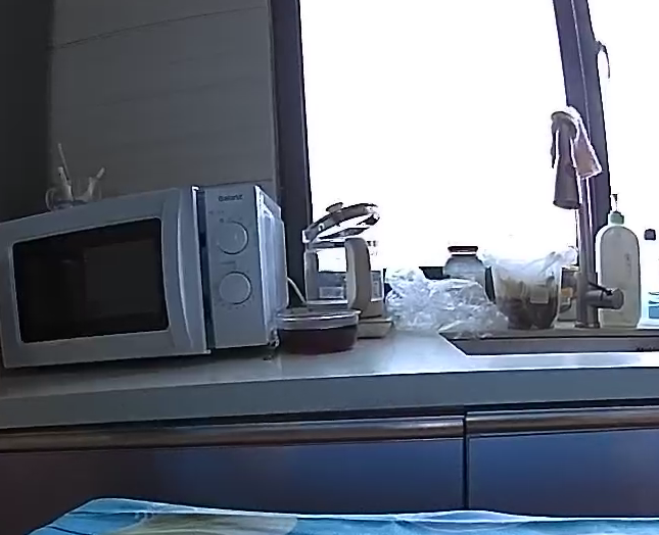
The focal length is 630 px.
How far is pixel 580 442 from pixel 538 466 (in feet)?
0.192

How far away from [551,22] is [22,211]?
1234 millimetres

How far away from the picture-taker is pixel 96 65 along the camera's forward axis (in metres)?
1.297

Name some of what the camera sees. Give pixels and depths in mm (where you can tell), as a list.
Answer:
- bright window (526, 56)
- white microwave (129, 285): 903 mm

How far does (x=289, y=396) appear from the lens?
0.699m

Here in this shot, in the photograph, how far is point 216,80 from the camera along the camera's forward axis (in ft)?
4.246

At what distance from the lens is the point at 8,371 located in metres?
0.927

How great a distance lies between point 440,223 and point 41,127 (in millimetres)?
893

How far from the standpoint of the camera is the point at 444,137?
137.9cm

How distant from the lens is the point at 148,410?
2.316 ft

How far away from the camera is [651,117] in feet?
4.493

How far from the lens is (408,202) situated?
1.376 meters

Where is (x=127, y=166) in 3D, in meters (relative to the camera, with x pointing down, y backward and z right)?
(-0.230, -1.287, -0.423)

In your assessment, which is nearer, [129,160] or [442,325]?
[442,325]

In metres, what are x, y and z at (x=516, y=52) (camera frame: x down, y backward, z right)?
(-0.526, -1.380, 0.423)

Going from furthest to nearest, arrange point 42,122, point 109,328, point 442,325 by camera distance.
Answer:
1. point 42,122
2. point 442,325
3. point 109,328

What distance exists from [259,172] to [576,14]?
0.851 m

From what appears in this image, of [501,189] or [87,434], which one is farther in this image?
[501,189]
